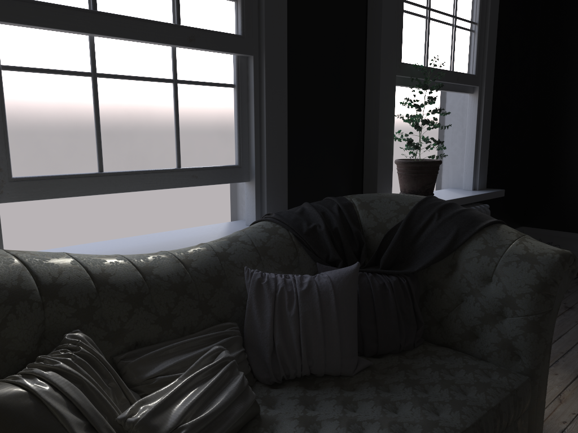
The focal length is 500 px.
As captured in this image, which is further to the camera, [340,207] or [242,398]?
[340,207]

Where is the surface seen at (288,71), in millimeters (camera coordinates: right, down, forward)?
(-2, -988, 3182)

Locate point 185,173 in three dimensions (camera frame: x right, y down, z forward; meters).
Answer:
(-0.56, -0.29, 2.69)

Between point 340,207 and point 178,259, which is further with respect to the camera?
point 340,207

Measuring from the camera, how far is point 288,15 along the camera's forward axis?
3.12 metres

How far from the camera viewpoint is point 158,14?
95.9 inches

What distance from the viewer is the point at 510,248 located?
2325 mm

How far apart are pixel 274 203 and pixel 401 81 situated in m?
1.65

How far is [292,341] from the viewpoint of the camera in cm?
206

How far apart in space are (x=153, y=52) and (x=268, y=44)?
0.69 meters

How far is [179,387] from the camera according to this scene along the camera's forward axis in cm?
158

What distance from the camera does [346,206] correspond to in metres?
2.65

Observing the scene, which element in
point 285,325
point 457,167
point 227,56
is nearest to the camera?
point 285,325

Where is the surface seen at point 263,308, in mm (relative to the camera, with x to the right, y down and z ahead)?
(-105, 345, 2100)

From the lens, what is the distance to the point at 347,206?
2648 mm

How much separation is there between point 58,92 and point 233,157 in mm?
1017

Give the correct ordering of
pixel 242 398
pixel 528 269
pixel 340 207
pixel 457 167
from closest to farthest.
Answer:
pixel 242 398, pixel 528 269, pixel 340 207, pixel 457 167

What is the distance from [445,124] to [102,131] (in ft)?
12.3

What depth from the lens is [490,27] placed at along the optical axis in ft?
15.3

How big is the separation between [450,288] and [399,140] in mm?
1957

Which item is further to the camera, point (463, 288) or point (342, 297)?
point (463, 288)

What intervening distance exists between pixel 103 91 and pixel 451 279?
1.90 meters

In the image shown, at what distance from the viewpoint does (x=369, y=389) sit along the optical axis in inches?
78.9
